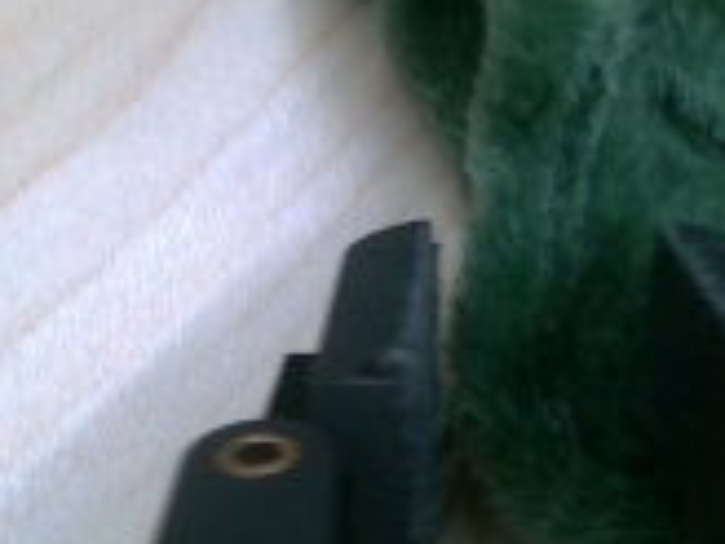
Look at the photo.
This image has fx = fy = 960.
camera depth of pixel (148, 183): 12.9 cm
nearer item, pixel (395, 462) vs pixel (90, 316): Pixel (395, 462)
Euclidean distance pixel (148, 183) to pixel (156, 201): 0.3 cm
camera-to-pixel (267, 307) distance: 12.4 cm
